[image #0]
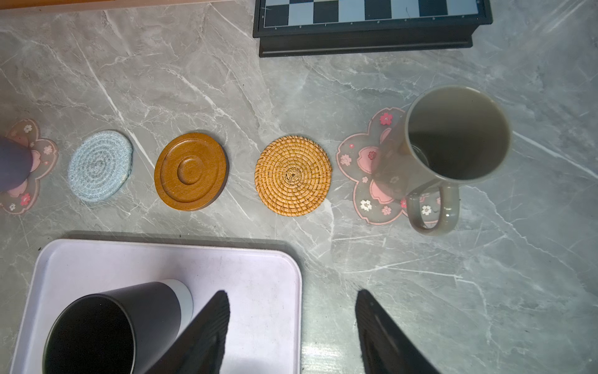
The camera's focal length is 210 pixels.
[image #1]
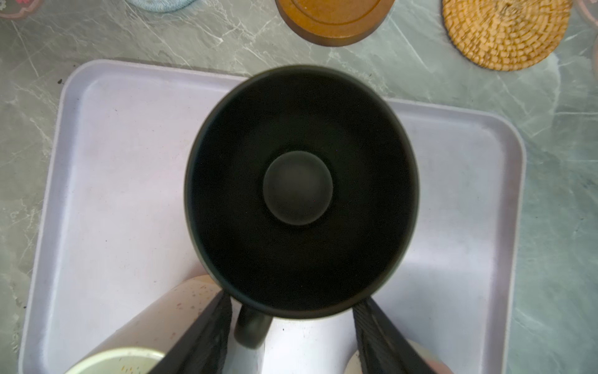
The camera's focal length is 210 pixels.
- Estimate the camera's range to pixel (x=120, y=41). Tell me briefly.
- The depth is 19.0 centimeters.
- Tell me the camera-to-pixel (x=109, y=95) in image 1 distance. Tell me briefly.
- Estimated at 18.5 centimeters.
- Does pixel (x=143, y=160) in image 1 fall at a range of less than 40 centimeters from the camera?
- Yes
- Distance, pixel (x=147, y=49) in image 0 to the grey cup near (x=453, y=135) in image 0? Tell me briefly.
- Somewhere around 48.2 centimeters.
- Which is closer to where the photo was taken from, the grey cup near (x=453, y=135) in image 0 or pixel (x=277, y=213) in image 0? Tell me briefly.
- The grey cup near (x=453, y=135) in image 0 is the nearer one.
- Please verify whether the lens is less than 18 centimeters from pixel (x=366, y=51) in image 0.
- No
